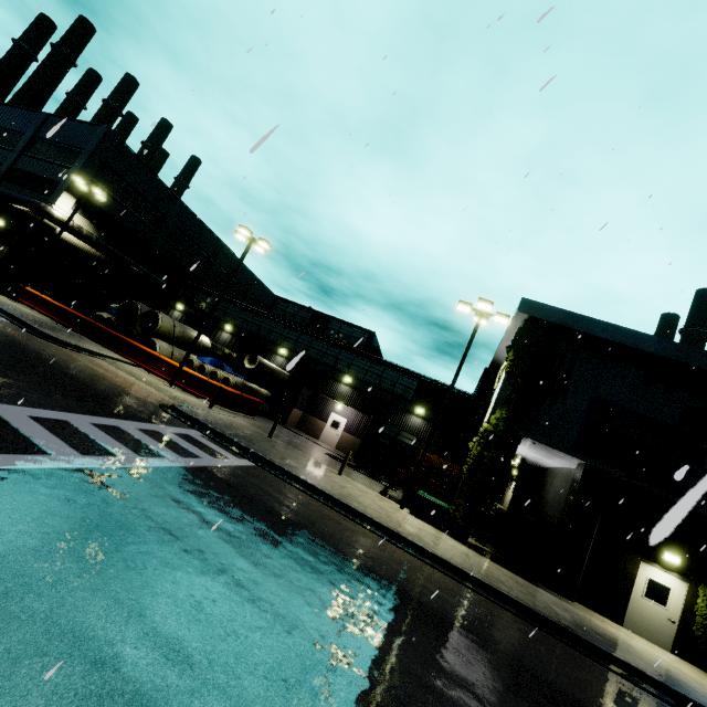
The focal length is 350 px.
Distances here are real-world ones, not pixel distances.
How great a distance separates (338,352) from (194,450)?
18394 millimetres

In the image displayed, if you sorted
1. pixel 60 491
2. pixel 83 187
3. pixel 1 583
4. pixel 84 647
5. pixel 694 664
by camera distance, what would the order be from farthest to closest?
pixel 83 187, pixel 694 664, pixel 60 491, pixel 1 583, pixel 84 647

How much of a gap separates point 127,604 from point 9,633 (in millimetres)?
1027

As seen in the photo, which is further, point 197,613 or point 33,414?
point 33,414

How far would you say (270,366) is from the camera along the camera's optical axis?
82.7ft

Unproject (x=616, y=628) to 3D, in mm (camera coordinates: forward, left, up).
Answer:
(12203, -9095, -9476)

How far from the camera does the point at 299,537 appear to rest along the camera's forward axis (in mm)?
7762

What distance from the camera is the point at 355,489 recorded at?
14.6m

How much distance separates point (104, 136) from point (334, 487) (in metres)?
32.5

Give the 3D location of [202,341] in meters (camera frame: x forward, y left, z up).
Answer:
(28.28, 12.06, 0.93)

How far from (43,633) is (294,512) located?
653cm

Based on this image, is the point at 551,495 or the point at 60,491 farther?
the point at 551,495

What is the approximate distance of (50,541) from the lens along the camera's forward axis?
4152 millimetres

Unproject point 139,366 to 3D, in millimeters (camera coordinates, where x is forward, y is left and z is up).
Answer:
(21219, 12831, -763)

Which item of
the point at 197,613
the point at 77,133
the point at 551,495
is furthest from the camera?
the point at 77,133

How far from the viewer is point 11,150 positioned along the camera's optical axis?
1197 inches

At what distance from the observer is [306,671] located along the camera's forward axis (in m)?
4.04

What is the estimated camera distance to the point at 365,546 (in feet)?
30.2

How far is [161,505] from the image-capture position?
20.6 feet

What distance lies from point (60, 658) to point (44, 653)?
0.13m

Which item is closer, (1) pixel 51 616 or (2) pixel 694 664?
(1) pixel 51 616

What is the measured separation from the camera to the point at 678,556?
12.9 meters

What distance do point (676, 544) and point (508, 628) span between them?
9567mm
